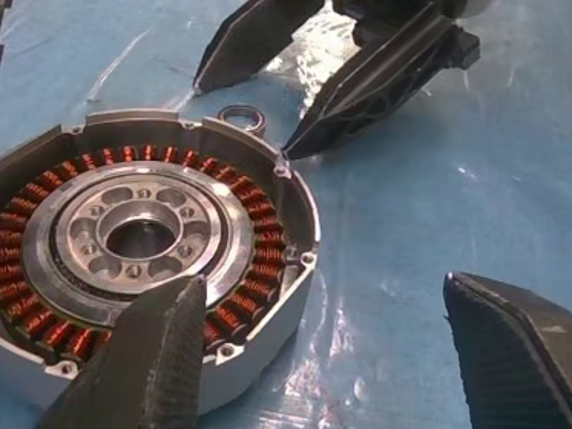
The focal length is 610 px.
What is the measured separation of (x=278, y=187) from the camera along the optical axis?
0.170 meters

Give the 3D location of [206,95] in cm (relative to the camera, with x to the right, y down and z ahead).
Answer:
(-3.3, -4.9, 24.8)

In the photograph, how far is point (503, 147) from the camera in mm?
237

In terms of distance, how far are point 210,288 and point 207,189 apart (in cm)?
3.5

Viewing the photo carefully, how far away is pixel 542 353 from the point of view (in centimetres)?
7.4

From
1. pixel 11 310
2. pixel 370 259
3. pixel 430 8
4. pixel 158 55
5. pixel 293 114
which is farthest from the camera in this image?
pixel 158 55

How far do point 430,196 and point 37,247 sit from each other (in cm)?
13.0

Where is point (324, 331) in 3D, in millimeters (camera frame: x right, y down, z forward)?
(11, 33, 166)

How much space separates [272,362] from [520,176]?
0.125m

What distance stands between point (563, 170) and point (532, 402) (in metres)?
0.180

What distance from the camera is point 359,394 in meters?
0.153

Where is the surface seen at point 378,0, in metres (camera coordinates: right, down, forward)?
(0.035, -0.081, 0.232)

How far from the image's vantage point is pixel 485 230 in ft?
0.666

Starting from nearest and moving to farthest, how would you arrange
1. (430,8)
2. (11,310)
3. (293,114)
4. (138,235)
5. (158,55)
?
(11,310) → (138,235) → (430,8) → (293,114) → (158,55)

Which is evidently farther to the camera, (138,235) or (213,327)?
(138,235)

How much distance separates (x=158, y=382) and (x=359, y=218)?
13.6cm

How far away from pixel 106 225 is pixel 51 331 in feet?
0.116

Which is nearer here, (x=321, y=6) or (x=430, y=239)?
(x=430, y=239)

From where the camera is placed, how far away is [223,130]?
0.580ft

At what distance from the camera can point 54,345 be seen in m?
0.126

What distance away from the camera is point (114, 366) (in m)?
0.073

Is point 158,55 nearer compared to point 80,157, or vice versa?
point 80,157

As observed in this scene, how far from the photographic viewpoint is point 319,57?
0.278m
